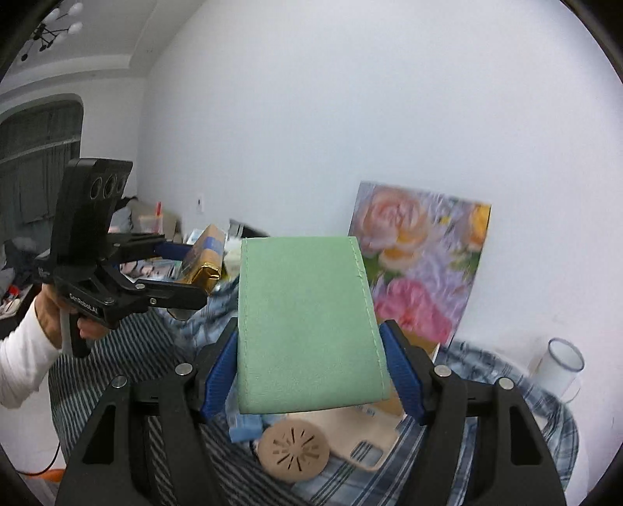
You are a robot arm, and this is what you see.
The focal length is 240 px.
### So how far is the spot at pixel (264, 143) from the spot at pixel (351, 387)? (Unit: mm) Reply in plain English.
Looks like 770mm.

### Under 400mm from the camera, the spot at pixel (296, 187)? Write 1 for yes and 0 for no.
0

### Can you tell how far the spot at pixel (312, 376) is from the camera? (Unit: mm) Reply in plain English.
It's roughly 98mm from the lens.

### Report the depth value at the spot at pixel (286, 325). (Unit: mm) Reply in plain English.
Somewhere near 109mm.

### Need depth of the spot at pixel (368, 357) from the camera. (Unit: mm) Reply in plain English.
That's 102mm.

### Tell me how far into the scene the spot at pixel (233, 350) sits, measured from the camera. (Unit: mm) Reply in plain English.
The spot at pixel (233, 350) sits about 97mm away.

